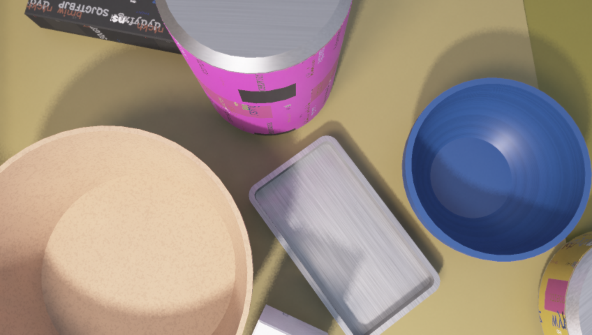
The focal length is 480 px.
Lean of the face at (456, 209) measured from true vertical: 89 deg
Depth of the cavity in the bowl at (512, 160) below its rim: 3.7 cm
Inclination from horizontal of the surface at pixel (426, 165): 39 deg
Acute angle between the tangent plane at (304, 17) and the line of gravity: 90 deg
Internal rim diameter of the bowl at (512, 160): 8.4 cm
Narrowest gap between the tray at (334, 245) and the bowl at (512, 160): 1.1 cm
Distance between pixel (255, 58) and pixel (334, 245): 13.0 cm
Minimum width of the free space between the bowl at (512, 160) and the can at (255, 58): 4.6 cm
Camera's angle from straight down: 9 deg
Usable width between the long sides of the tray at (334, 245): 5.1 cm
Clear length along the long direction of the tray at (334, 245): 9.5 cm
